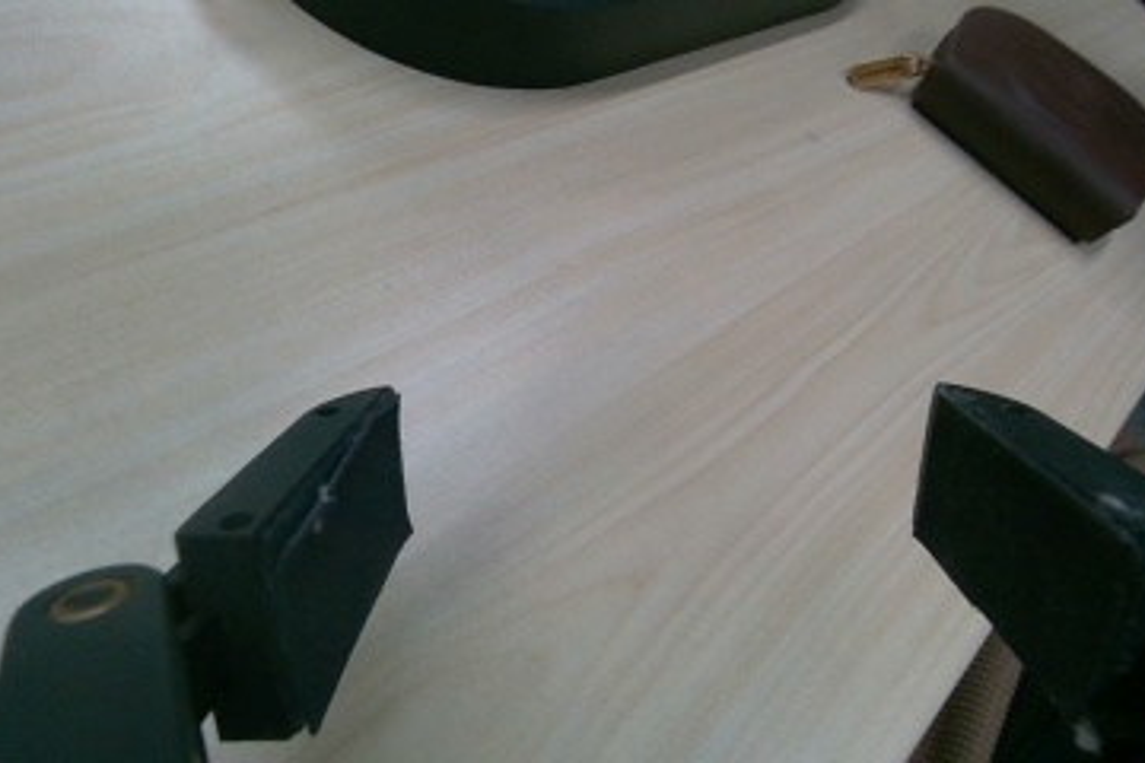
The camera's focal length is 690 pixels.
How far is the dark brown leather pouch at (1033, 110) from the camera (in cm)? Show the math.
Real span ≈ 10.0 cm
Edge pixels: (948, 39), (1141, 200)
Span in the image = √((1141 - 948)² + (200 - 39)²) = 251 px
Depth = focal length · real span / span in the image = 690 · 10.0 / 251 = 27.5 cm
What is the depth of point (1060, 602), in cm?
7.0
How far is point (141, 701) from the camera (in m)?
0.05
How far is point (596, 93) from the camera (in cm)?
22.5
